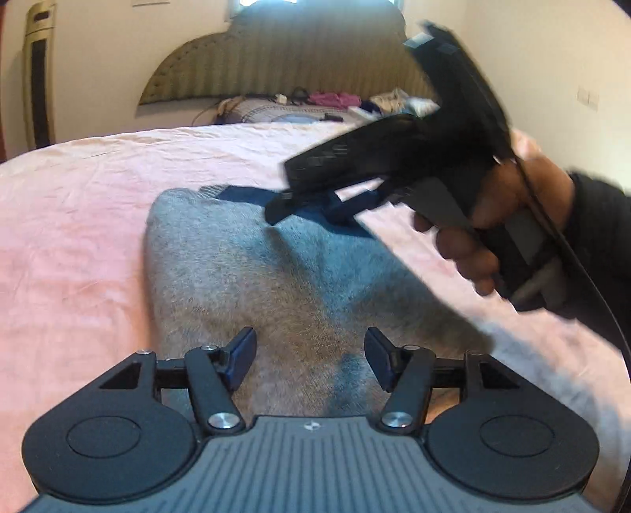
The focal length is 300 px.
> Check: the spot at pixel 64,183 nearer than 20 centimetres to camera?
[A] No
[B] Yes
A
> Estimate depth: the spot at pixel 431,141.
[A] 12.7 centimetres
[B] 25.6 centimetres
A
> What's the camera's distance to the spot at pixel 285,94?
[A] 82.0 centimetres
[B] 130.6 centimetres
B
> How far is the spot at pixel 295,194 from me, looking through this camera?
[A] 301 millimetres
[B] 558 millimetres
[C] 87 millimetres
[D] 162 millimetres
D
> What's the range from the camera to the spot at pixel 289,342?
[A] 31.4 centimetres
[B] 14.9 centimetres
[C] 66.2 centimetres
B
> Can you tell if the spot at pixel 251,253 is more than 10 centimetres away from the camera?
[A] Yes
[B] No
A
